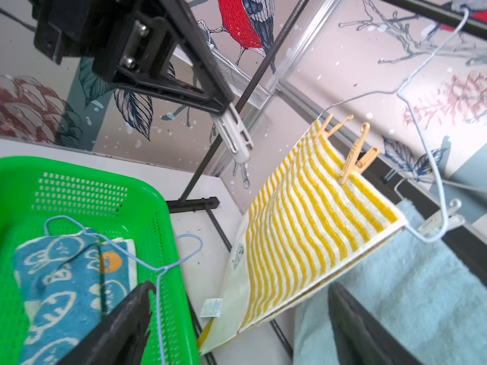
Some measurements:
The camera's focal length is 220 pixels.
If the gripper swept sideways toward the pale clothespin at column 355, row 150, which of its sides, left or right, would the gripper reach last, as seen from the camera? right
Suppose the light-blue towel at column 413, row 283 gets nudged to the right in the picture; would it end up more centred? no
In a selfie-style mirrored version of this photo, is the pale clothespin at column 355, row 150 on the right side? no
